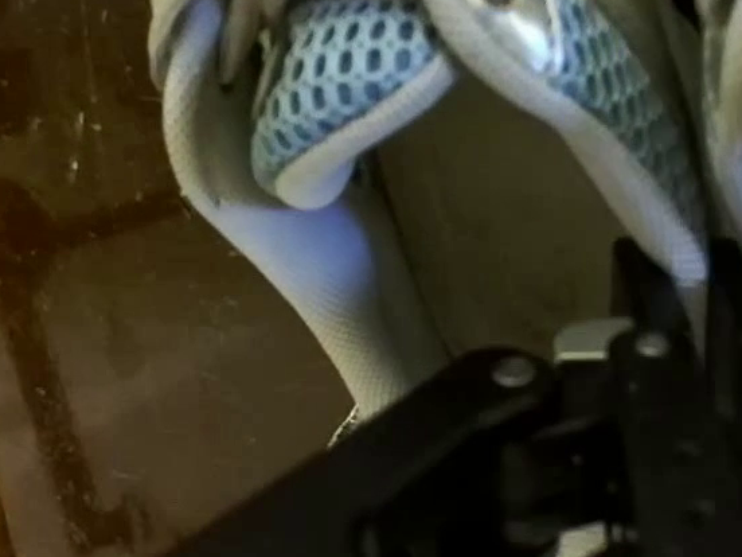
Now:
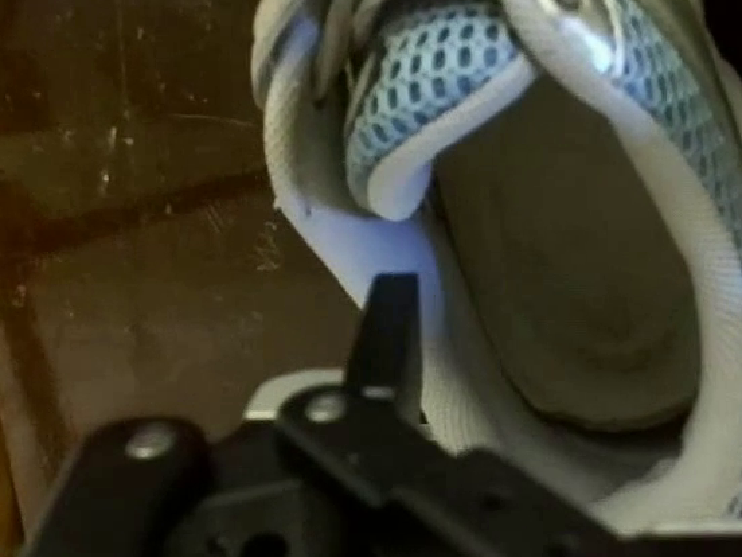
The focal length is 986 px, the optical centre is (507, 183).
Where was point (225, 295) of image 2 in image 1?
[198, 282]
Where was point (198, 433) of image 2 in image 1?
on the gripper
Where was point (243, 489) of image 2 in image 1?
on the gripper
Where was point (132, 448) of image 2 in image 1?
on the gripper
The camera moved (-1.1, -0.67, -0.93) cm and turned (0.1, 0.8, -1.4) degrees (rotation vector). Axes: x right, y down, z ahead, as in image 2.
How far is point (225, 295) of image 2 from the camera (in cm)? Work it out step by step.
In image 1: (198, 282)
Lens distortion: small
Corrected for the turn = (198, 282) rotated by (-0.1, -0.8, 1.4) degrees = (180, 276)
Parallax in x = 180 - 225 = -45 px
Pixels from centre = 180 - 507 = -327 px
Depth = (focal length * move right - pixels from centre * move ahead) / parallax = (986 * (-1.1) - (-327) * (-0.93)) / (-45) = (-1084.6 - 304.11) / (-45) = -1388.71 / (-45) = 30.9 cm
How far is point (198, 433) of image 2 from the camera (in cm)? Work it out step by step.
In image 1: it moves with the camera, so can't triangulate
Depth ≈ 11.1 cm
